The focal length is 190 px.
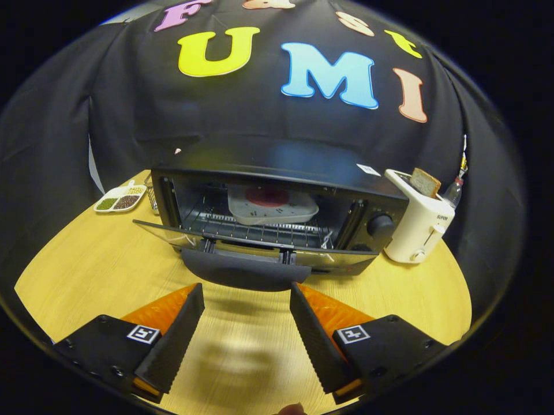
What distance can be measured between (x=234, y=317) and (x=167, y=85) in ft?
2.577

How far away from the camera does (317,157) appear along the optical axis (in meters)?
0.277

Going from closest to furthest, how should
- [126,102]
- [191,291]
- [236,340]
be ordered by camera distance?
[191,291], [236,340], [126,102]

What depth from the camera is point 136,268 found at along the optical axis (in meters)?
0.233

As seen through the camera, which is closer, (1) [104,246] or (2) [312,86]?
(1) [104,246]

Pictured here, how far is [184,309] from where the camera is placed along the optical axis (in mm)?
88

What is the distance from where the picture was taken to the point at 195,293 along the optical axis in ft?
0.376

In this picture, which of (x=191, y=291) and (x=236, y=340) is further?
(x=236, y=340)

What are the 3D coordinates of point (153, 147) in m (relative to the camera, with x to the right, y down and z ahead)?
(-0.467, -0.273, 0.568)

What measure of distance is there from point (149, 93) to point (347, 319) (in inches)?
33.27

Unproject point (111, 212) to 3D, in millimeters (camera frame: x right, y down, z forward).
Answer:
(-435, 13, 345)

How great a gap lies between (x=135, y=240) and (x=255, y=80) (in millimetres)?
602

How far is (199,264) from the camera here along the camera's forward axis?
14.4cm

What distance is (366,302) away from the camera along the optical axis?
9.49 inches

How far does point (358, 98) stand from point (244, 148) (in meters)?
0.475

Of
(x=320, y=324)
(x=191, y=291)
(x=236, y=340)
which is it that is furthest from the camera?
(x=236, y=340)

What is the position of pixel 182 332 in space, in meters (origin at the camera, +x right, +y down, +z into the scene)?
(-0.052, 0.085, 0.073)

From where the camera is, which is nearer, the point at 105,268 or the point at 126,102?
the point at 105,268

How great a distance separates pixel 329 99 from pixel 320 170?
0.432 metres

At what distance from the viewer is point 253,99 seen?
48.4cm

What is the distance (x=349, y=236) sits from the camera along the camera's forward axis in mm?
235

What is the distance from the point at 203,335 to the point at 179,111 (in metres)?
0.707

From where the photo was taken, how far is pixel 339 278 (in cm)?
29.0
